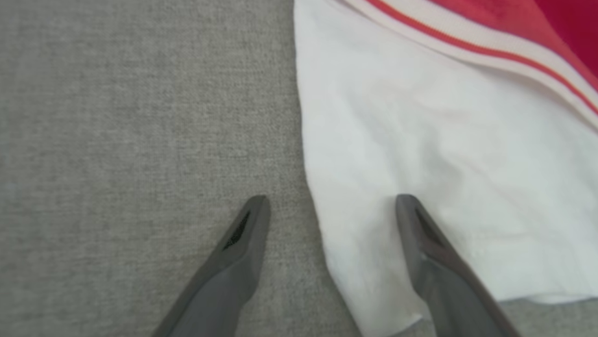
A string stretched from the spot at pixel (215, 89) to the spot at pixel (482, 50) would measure 0.099 m.
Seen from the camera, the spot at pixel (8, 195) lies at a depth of 0.095 m.
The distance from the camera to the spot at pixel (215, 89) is 0.111 m.
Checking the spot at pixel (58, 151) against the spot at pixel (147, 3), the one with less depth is the spot at pixel (58, 151).
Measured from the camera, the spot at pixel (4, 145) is 0.100 m away.
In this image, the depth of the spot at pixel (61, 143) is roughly 0.101 m.
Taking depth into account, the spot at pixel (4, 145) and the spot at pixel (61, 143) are 0.016 m apart.
